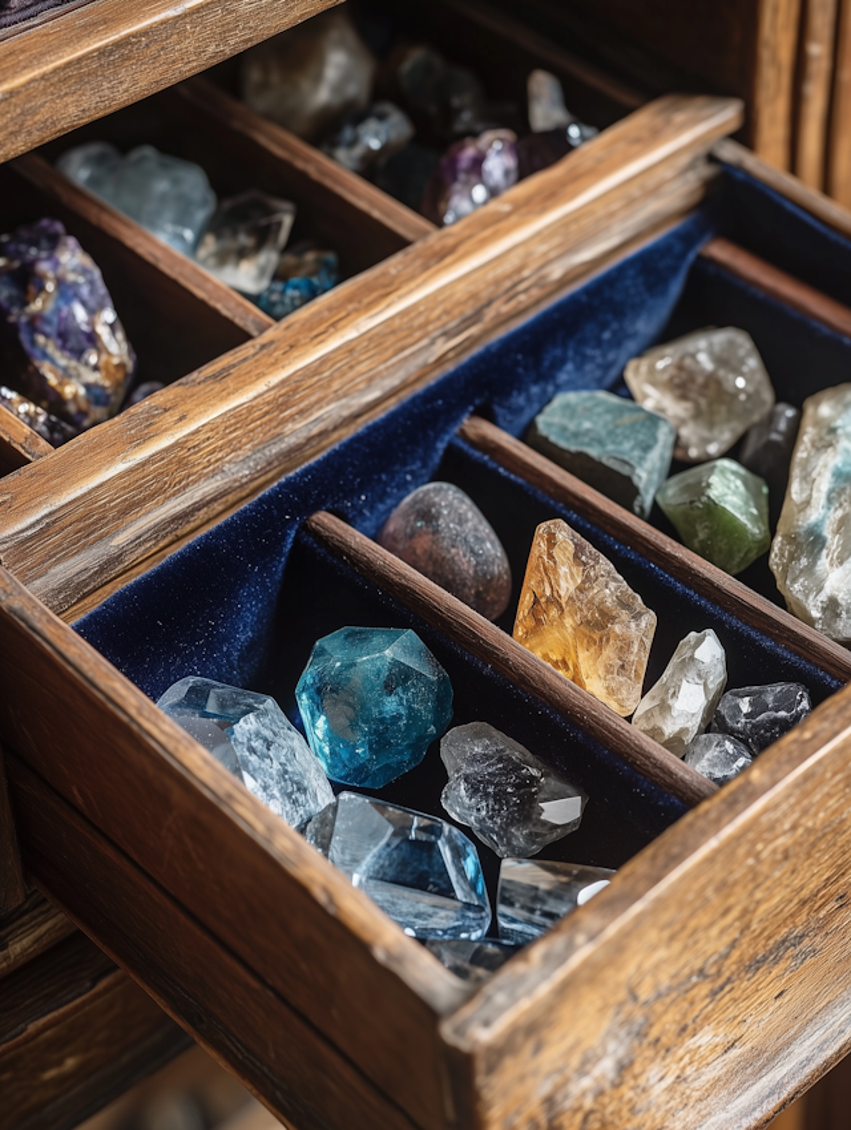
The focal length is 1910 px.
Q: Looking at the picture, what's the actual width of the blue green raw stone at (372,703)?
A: around 40 mm
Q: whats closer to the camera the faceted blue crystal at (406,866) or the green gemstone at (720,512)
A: the faceted blue crystal
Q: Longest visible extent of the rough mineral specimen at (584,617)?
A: around 53 mm
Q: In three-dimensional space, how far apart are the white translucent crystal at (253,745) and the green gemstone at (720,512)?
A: around 147 mm
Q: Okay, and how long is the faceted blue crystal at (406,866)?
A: around 47 mm
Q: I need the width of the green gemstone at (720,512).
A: around 32 mm
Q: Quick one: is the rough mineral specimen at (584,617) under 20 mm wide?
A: no
